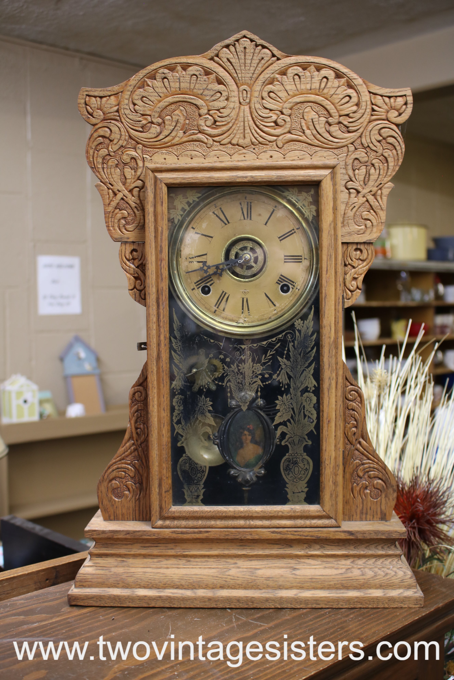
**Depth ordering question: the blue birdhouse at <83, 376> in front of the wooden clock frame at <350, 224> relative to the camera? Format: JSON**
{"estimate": false}

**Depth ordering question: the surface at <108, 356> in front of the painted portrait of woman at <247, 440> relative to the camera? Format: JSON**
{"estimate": false}

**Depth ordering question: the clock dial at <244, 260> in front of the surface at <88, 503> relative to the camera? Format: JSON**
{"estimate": true}

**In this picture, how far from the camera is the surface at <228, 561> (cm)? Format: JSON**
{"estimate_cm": 91.7}

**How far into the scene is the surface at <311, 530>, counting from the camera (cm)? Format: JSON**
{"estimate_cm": 91.6}

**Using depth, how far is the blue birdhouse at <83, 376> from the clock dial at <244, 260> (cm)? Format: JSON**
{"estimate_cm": 134.8}

